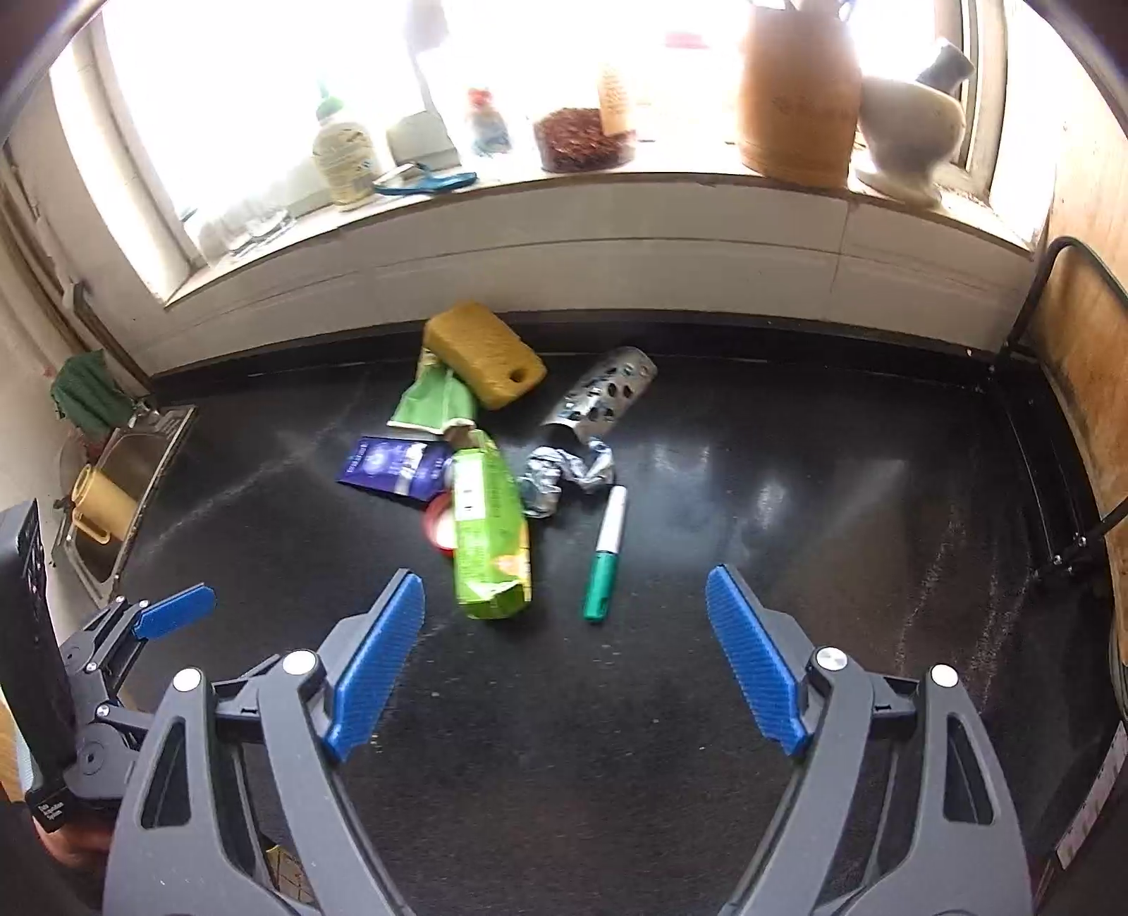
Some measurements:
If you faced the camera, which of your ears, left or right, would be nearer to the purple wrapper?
right
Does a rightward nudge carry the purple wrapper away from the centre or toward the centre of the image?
toward the centre
